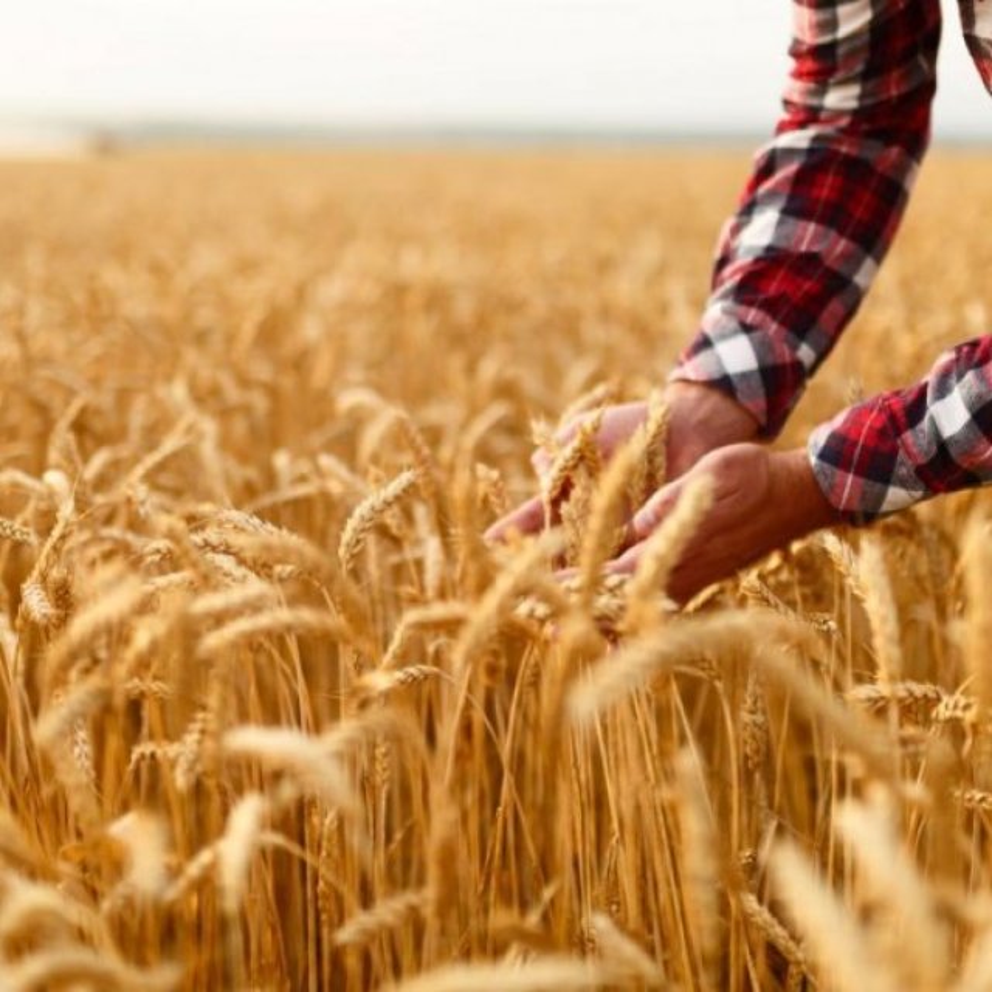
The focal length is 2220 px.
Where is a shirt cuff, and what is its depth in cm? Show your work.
Pixel: (864, 464)
Opposite edges: (840, 413), (887, 513)
Span in the image = √((887 − 840)² + (513 − 413)²) = 110 px
Actual span ≈ 8.0 cm
Distance from the camera = focal length × actual span / span in the image = 2220 × 8.0 / 110 = 161.5 cm
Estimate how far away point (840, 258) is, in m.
1.848
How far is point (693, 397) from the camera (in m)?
1.761
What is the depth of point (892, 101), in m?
1.843
